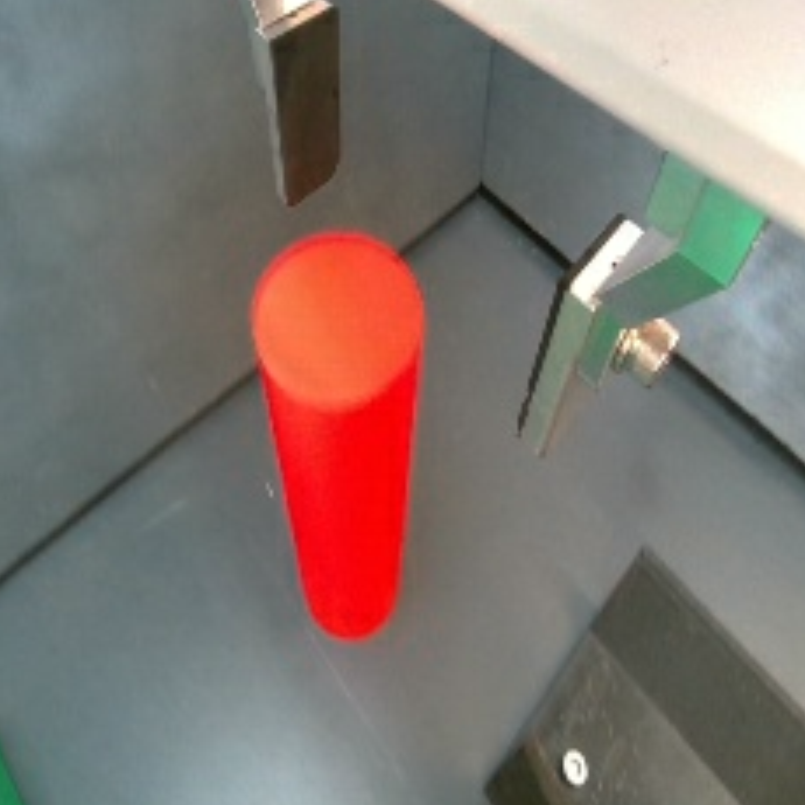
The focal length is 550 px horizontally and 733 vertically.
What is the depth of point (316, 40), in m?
0.136
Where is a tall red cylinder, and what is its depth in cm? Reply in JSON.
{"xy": [337, 320], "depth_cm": 15.9}
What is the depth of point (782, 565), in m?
0.288
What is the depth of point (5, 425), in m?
0.267
